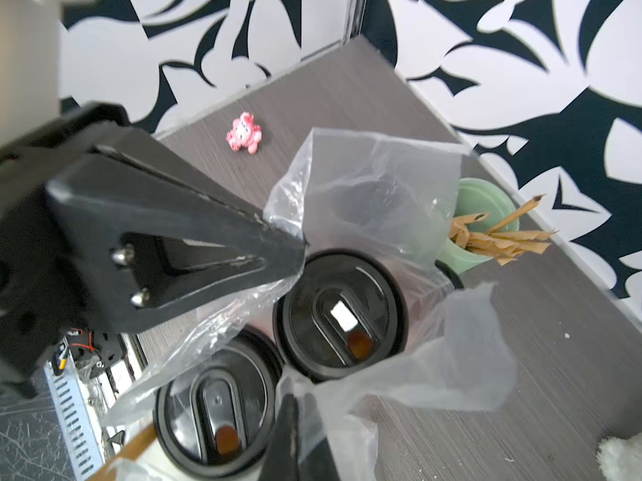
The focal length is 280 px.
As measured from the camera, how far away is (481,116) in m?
0.595

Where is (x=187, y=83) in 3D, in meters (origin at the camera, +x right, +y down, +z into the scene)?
(-0.292, -0.318, 0.601)

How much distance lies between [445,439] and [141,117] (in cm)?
79.4

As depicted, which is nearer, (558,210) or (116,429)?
(116,429)

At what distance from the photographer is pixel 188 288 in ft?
0.369

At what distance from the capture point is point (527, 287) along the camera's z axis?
514mm

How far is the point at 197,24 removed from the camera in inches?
20.83

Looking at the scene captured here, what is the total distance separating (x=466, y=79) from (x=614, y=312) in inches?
18.25

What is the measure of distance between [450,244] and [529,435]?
0.314 metres

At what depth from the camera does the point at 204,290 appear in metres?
0.112

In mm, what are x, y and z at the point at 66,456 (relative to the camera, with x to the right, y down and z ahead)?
(-368, 291, 375)

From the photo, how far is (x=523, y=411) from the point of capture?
1.459 feet

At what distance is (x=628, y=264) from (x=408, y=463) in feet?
1.572

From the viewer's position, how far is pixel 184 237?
0.312 ft

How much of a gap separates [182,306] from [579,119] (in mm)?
614

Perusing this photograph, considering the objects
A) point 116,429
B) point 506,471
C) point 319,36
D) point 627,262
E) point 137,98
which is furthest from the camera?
point 319,36

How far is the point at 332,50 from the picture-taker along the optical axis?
680 mm

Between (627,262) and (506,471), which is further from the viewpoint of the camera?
(627,262)

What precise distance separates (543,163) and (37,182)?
682 mm

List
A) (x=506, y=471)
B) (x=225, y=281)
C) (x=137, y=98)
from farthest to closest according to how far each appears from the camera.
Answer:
(x=137, y=98) → (x=506, y=471) → (x=225, y=281)

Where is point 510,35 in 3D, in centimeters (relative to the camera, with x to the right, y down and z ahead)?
(30.6, -31.1, 49.1)

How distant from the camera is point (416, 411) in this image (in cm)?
43.2

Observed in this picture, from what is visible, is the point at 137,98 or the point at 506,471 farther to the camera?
the point at 137,98
